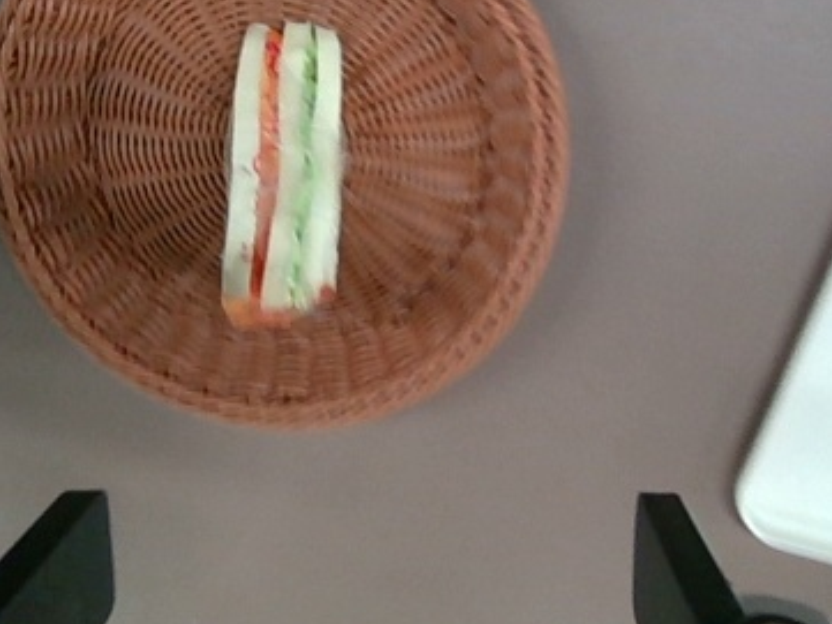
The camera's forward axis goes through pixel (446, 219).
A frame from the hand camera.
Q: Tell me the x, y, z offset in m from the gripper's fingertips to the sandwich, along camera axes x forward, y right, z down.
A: [0.239, -0.061, -0.058]
